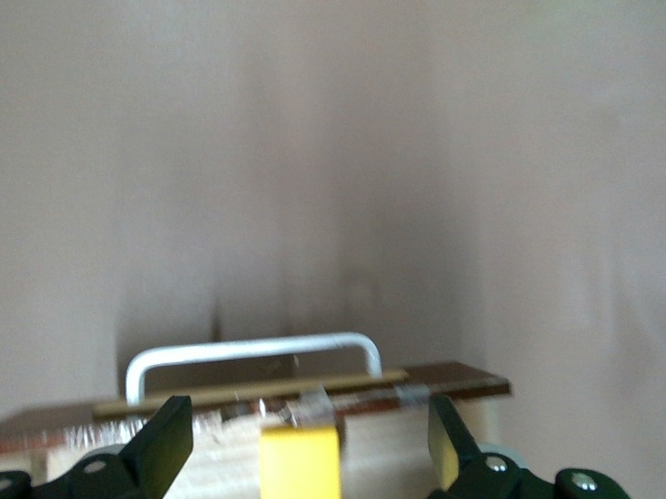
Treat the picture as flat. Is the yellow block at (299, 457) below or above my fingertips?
below
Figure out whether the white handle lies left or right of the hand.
left
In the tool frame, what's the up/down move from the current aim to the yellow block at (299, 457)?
down: 7.6 cm
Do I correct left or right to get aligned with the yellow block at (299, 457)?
left
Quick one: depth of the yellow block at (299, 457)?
25.6 cm
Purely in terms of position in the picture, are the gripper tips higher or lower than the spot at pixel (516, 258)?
lower
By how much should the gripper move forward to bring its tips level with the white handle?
15.9 cm
